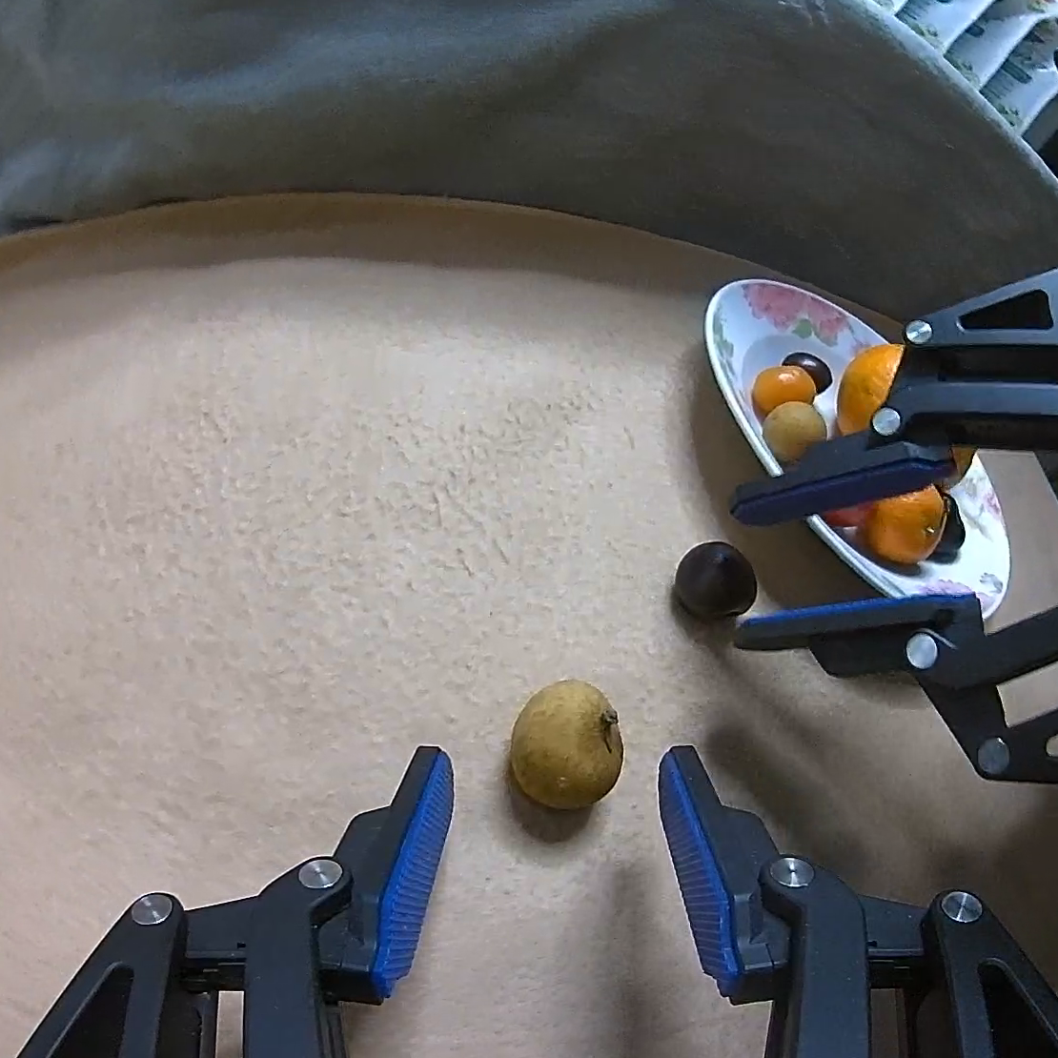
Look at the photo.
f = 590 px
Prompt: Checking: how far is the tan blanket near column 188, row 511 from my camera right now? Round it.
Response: 14cm.

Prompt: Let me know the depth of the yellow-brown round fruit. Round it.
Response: The camera is 12cm from the yellow-brown round fruit.

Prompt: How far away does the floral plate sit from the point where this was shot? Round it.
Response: About 22cm.

